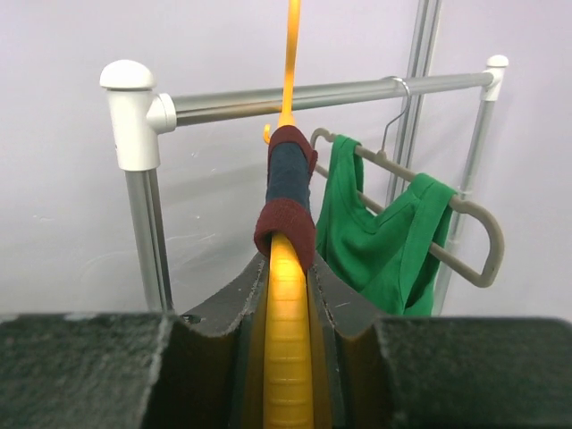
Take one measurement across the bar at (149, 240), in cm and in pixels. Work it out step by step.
True span ≈ 2.0 cm
Opposite edges: (136, 242), (164, 238)
Apparent span = √((164 - 136)² + (242 - 238)²) = 28 px
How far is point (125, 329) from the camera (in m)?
0.034
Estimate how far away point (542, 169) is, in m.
0.611
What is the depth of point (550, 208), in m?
0.618
